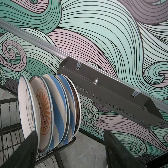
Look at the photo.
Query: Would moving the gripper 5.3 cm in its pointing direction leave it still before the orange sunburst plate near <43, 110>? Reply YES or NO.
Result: YES.
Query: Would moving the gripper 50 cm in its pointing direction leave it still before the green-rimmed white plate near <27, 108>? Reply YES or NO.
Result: NO.
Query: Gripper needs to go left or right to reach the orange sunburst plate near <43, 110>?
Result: Left.
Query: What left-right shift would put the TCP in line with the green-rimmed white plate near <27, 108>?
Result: 0.140 m left.
